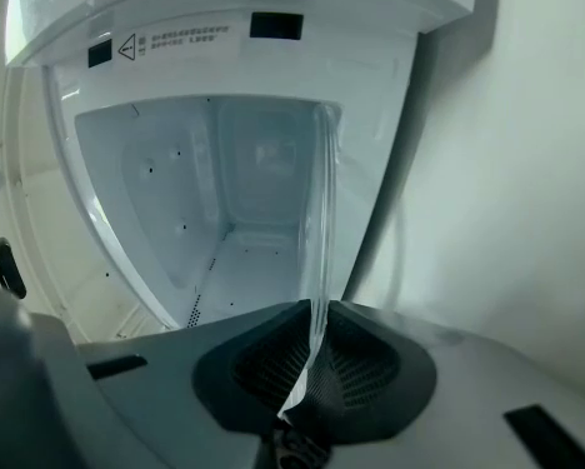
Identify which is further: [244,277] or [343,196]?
[244,277]

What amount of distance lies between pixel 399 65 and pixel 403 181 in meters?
0.07

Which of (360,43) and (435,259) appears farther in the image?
(435,259)

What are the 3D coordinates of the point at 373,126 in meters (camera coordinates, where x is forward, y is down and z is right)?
(0.079, -0.053, 0.039)

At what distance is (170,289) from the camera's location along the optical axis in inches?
9.05

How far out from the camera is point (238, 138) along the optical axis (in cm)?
32.5

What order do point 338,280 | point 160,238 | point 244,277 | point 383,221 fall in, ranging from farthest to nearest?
point 244,277 > point 160,238 > point 338,280 > point 383,221

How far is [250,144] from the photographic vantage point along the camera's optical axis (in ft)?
1.09

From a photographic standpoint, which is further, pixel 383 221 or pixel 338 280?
pixel 338 280

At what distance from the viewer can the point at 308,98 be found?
73 millimetres

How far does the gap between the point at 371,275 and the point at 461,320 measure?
95 millimetres

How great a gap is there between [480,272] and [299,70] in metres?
0.12

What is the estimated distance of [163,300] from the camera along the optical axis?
21.1 cm

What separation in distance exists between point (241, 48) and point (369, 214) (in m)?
0.11

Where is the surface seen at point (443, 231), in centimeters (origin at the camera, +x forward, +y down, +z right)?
(7.6, 0.0, 7.4)

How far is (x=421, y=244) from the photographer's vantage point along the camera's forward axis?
9.3 centimetres

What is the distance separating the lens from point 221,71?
66mm

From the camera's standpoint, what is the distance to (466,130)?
0.05 meters

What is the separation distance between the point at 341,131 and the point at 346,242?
0.243ft

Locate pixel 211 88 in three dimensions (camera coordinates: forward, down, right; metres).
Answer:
(0.071, -0.066, -0.040)

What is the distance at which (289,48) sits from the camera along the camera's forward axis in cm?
5.9

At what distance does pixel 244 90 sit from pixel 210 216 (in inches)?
13.24

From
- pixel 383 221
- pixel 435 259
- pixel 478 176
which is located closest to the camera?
pixel 478 176
